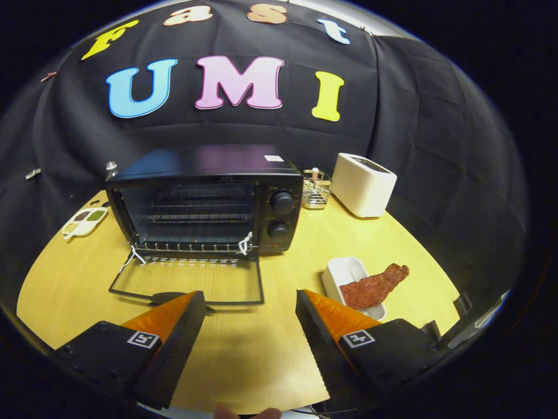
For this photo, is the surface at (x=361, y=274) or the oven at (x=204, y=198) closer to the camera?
the surface at (x=361, y=274)

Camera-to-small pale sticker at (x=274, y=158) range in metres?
0.355 m

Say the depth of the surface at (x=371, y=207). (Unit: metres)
0.514 m

